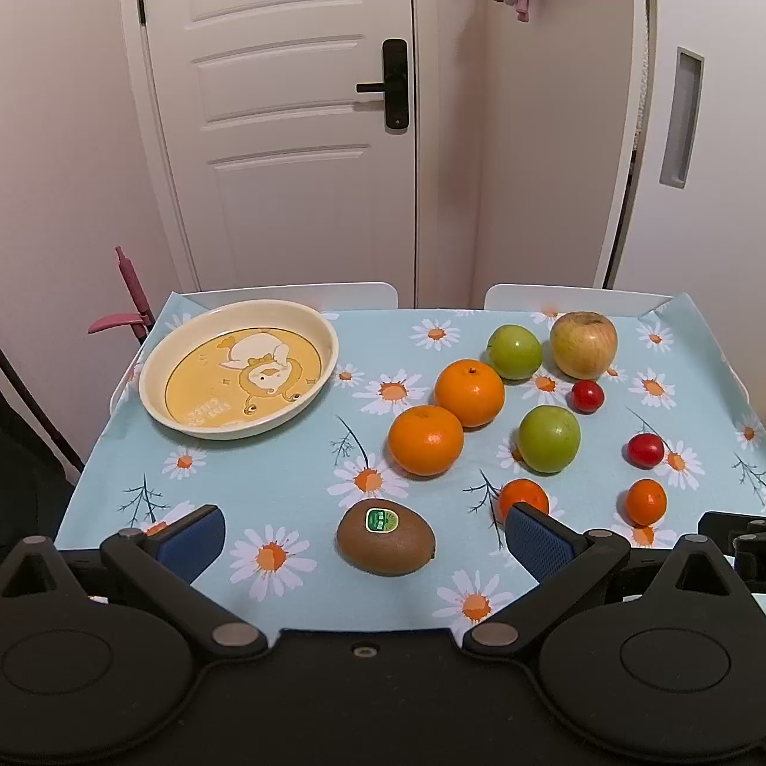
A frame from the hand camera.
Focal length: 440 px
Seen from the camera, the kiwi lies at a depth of 27 cm.
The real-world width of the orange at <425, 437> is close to 6 cm.
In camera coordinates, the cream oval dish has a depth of 44 cm.
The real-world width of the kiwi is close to 7 cm.
